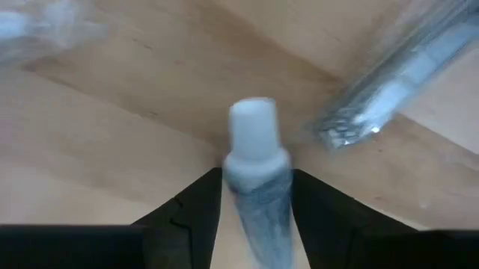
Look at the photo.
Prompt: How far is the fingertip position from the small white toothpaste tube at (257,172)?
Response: About 1.0cm.

